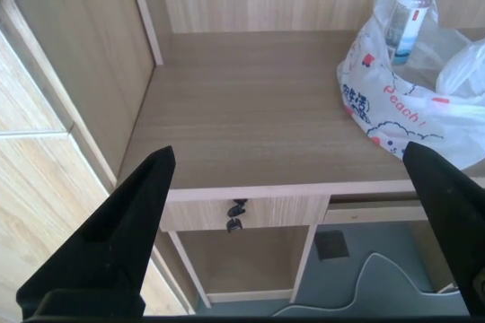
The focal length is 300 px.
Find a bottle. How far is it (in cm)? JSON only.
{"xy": [401, 40], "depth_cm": 51.4}
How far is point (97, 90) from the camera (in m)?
0.380
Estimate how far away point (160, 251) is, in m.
0.609
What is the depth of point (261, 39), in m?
0.678
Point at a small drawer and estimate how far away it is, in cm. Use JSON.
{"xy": [289, 211], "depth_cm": 50.1}
